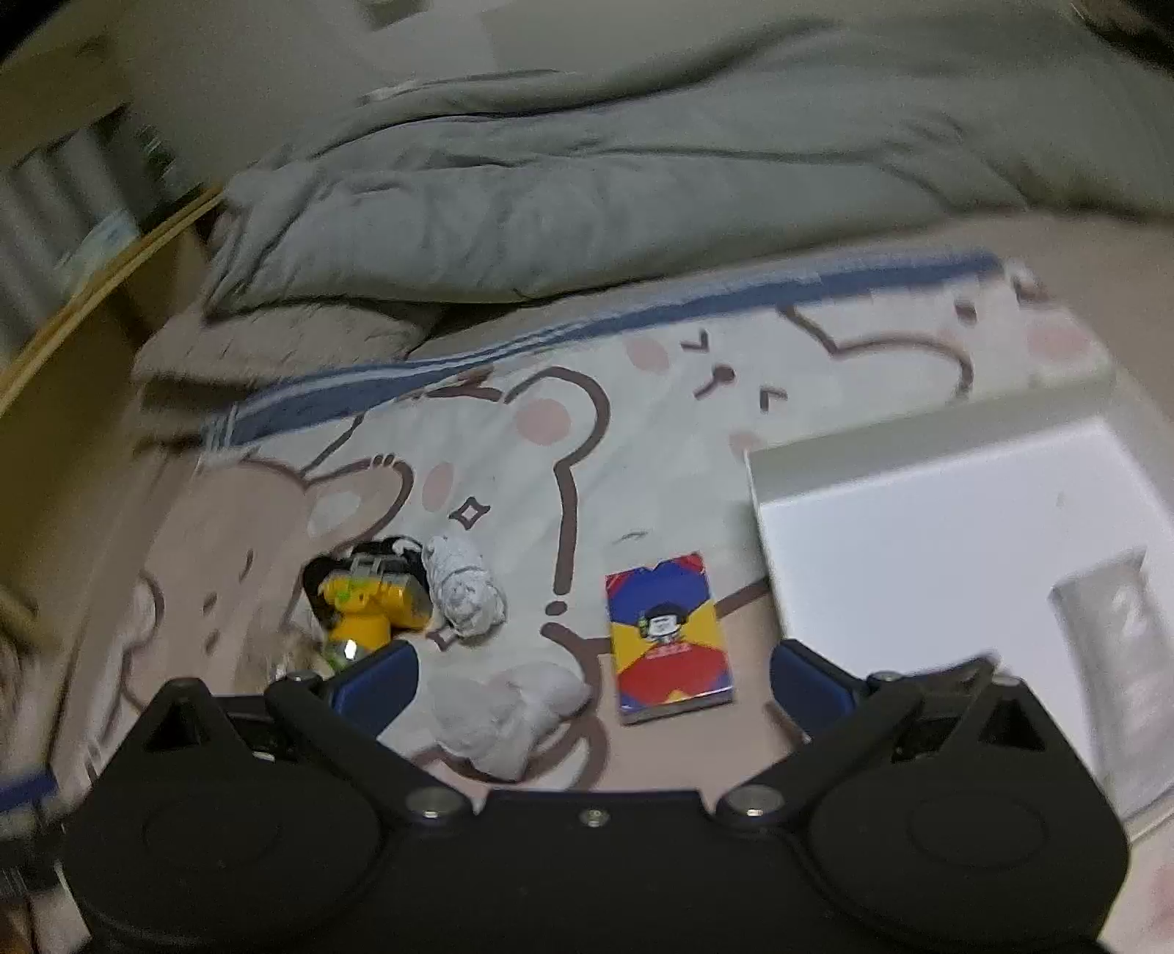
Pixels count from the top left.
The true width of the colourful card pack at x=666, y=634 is 6.0 centimetres.
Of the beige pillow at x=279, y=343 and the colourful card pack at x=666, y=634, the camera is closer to the colourful card pack.
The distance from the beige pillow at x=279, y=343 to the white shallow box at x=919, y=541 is 67.3 centimetres.
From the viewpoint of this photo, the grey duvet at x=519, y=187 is 59.5 centimetres away.
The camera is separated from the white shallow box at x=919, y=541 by 29.1 centimetres.
